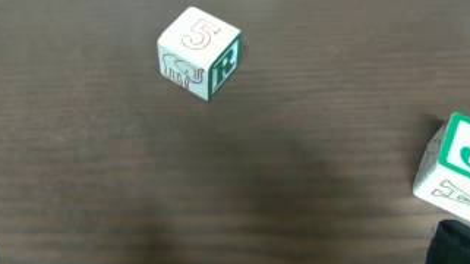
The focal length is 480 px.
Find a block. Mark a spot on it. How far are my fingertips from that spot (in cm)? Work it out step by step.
Where the fingertips would meet: pixel (200, 244), depth ~ 9.5 cm
Block: pixel (199, 43), depth ~ 22.7 cm
Forward = object depth - fingertip depth = 22.7 - 9.5 = 13.2 cm
Right of the fingertips ~ -0.2 cm
Down from the fingertips ~ -4.9 cm
Distance = sqrt(forward**2 + right**2 + down**2) = sqrt(13.2**2 + (-0.2)**2 + (-4.9)**2) = 14.1 cm
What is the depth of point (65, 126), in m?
0.234
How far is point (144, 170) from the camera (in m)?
0.221
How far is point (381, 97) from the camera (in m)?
0.246
